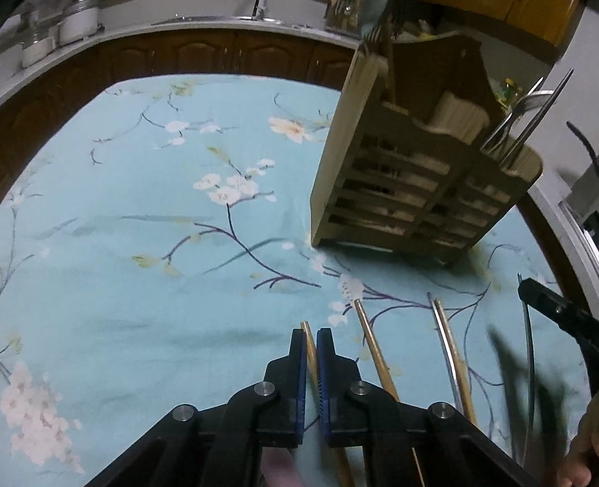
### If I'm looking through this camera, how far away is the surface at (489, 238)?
10.9 inches.

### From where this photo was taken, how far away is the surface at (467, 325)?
7.3 inches.

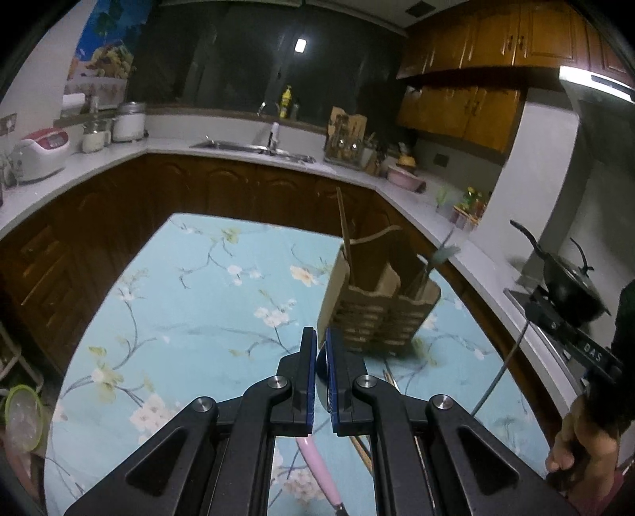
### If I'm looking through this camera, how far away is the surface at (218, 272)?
16.9 inches.

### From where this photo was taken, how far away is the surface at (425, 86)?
51.1 inches.

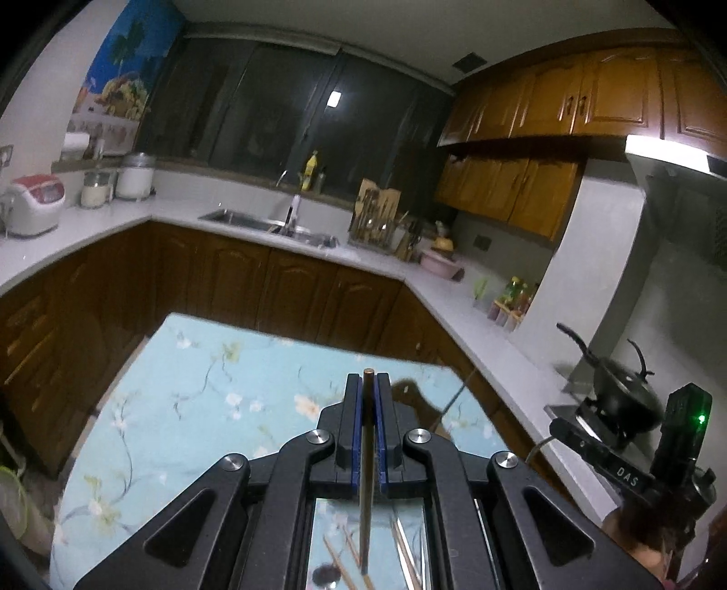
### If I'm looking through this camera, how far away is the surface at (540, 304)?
38.7 inches.

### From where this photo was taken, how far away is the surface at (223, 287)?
52.0 inches.

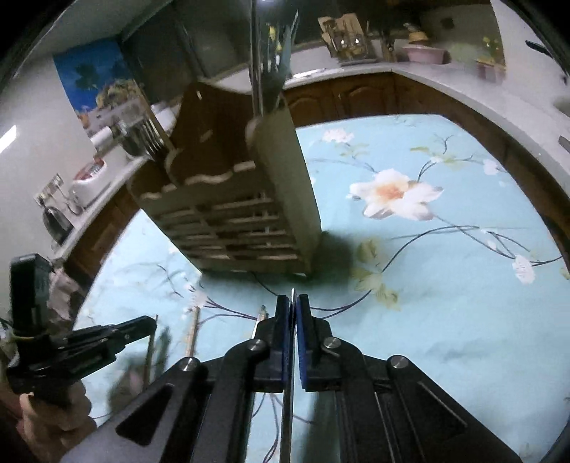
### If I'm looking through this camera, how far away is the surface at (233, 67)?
51.8 inches.

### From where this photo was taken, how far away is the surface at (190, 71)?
56.8 inches.

